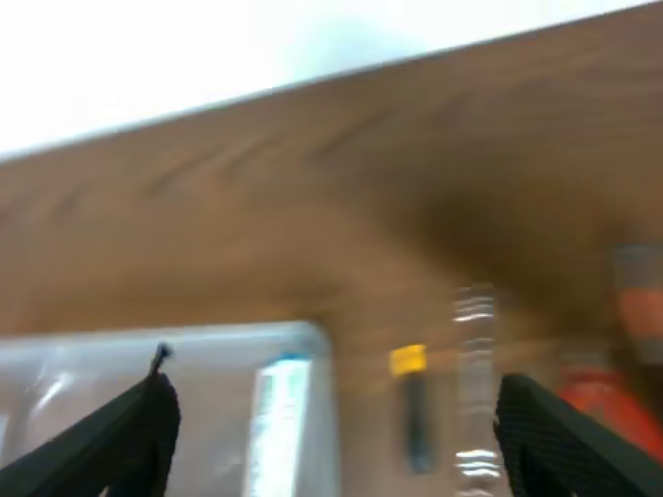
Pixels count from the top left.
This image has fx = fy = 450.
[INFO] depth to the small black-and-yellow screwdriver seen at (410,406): 15 inches
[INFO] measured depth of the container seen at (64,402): 17 inches
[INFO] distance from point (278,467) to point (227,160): 13 inches
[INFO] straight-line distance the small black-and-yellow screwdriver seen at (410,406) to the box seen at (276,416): 5 inches
